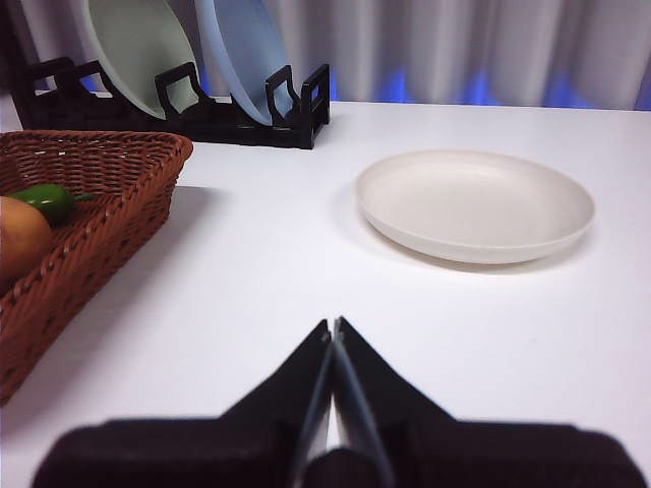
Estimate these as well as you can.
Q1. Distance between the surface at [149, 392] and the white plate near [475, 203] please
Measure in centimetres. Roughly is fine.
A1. ~32 cm

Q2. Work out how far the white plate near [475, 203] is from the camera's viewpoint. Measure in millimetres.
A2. ~429 mm

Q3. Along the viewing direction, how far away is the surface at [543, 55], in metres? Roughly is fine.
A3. ~0.69 m

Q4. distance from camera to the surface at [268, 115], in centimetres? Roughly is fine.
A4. ~58 cm

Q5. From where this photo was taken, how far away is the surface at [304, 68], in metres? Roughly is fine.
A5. ~0.77 m

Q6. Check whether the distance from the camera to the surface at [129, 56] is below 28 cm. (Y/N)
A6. N

